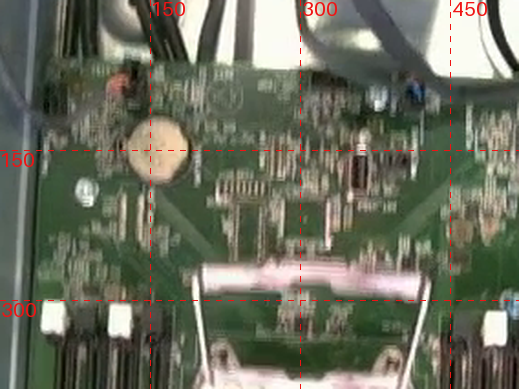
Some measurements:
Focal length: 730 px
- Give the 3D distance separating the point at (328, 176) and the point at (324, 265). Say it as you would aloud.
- Three centimetres.
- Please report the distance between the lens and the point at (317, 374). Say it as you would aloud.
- Twenty-three centimetres.
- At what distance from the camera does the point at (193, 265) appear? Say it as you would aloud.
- Twenty-four centimetres.
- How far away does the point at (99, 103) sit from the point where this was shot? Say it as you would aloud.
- Twenty-five centimetres.
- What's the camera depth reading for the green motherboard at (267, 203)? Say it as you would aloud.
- Twenty-four centimetres.
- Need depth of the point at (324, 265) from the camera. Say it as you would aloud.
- Twenty-three centimetres.
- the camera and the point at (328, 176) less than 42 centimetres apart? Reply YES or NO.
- YES.
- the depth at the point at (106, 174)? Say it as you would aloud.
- Twenty-five centimetres.
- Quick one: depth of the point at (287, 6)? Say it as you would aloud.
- Twenty-six centimetres.
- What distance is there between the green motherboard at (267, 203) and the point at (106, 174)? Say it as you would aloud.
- Five centimetres.
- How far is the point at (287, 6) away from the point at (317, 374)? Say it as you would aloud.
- Thirteen centimetres.
